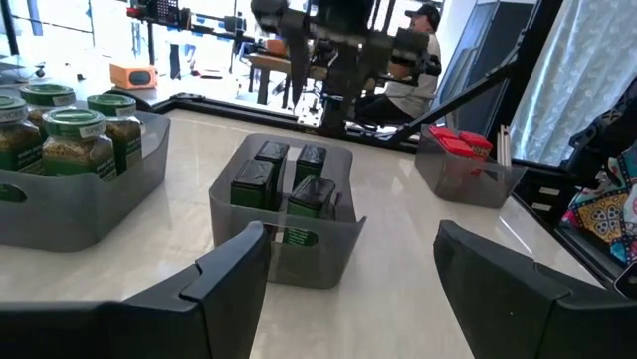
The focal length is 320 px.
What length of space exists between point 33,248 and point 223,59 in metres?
3.336

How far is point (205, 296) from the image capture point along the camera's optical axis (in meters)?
0.060

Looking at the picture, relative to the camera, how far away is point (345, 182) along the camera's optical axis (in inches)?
17.71

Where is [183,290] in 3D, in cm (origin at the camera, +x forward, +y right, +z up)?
(6.2, -2.7, -2.1)

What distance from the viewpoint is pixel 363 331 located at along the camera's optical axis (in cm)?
32.1

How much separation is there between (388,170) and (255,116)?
0.407 meters

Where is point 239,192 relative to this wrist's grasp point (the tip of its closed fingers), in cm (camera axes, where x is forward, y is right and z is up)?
(21.7, -9.3, 0.9)

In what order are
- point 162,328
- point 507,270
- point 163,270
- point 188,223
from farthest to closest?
point 188,223, point 163,270, point 507,270, point 162,328

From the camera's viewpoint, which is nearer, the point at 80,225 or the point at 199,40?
the point at 80,225

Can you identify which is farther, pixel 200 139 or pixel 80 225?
pixel 200 139

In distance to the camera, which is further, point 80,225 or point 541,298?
point 80,225

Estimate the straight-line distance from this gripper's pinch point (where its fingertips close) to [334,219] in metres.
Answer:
0.301

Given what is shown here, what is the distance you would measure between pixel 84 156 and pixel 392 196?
487 millimetres

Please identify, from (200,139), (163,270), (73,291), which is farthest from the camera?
(200,139)

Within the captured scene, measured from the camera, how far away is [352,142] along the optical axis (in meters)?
0.921

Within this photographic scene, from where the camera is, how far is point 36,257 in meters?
0.318

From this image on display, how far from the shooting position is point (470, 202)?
0.682 m

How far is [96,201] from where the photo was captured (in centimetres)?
31.9

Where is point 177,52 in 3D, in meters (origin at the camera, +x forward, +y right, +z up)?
(3.288, -1.472, 1.339)

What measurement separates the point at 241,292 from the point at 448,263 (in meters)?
0.060

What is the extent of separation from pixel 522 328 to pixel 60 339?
7.8 cm

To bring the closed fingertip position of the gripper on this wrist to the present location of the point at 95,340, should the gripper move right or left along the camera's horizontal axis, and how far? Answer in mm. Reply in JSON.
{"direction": "left", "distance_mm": 36}

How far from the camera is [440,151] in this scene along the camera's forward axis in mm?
678

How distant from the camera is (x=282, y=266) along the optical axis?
330 mm

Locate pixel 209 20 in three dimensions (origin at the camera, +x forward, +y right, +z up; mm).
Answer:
(3155, -1099, 1599)

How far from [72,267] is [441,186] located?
2.003ft

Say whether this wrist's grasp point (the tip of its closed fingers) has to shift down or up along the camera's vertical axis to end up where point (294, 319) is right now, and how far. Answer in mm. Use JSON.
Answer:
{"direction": "down", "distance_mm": 115}
